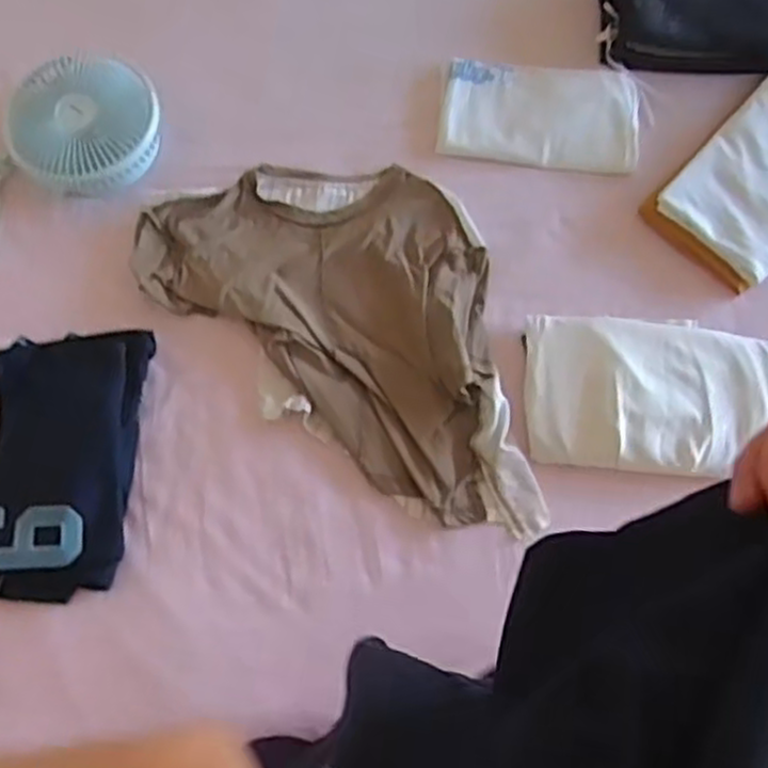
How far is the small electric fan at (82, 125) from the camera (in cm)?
97.9
